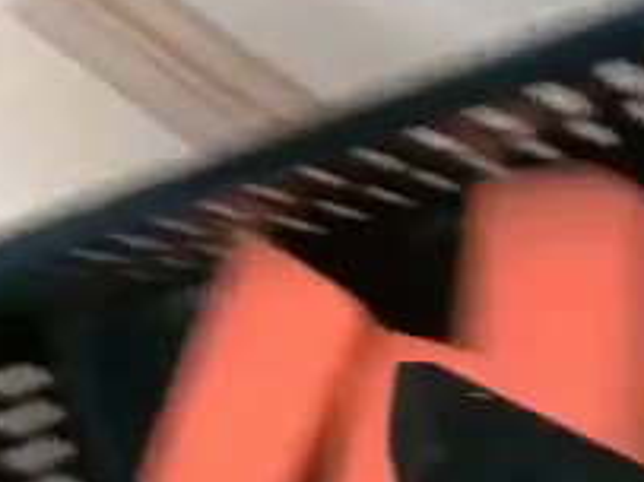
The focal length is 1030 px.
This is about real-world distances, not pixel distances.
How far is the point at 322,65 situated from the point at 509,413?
87 millimetres

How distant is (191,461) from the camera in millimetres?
158

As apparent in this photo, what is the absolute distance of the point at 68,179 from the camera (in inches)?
7.33

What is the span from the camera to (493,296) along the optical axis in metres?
0.14

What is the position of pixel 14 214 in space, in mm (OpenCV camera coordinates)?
(-59, -5, 191)

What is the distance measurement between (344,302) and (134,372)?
0.05m

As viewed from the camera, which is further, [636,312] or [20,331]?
[20,331]

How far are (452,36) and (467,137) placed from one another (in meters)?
0.04

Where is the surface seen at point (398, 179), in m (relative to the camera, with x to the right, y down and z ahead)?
(0.009, -0.008, 0.137)

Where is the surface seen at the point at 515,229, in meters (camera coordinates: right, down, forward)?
(0.023, -0.001, 0.135)

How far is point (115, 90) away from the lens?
181mm

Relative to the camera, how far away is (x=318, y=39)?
0.17m

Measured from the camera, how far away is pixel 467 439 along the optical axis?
0.302ft

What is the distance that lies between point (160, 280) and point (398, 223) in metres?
0.04

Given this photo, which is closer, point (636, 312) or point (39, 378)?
point (636, 312)

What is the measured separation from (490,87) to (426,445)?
0.04 m

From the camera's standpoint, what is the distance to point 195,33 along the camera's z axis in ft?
0.58

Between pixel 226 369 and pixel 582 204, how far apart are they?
0.05 meters

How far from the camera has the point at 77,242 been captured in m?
0.13

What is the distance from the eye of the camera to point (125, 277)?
163mm
